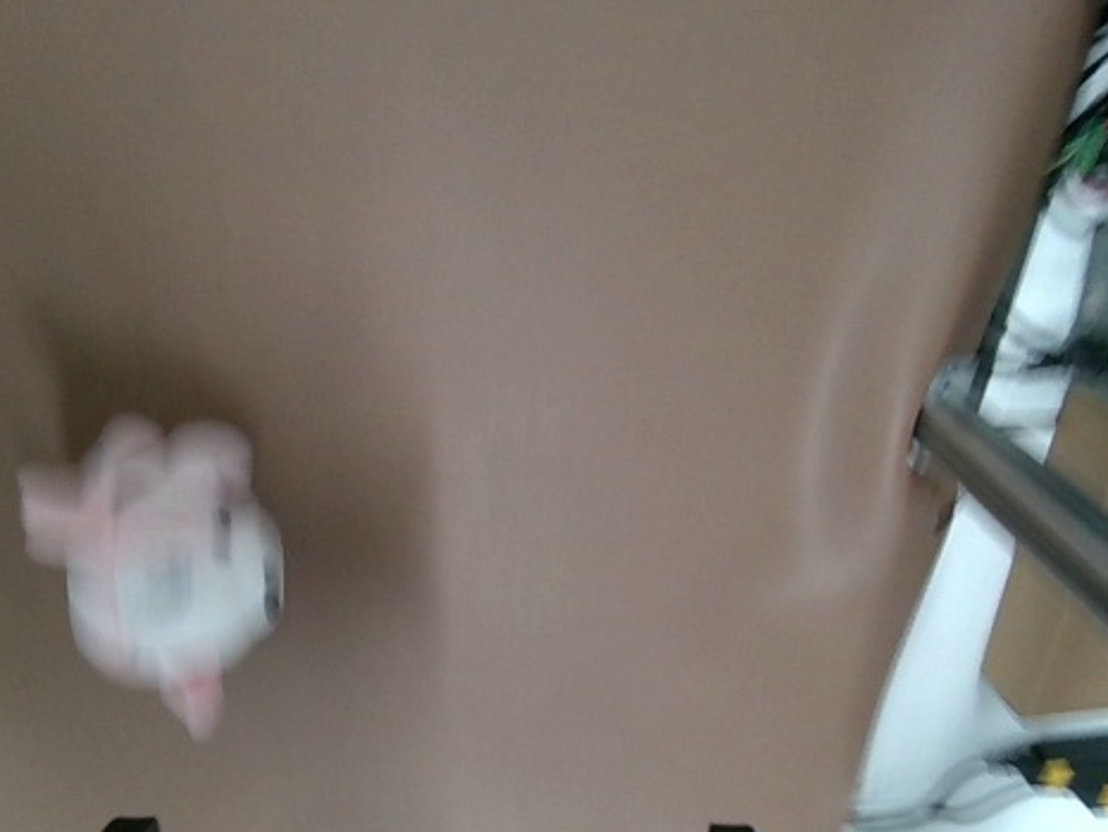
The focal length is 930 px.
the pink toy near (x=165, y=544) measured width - 113 millimetres.
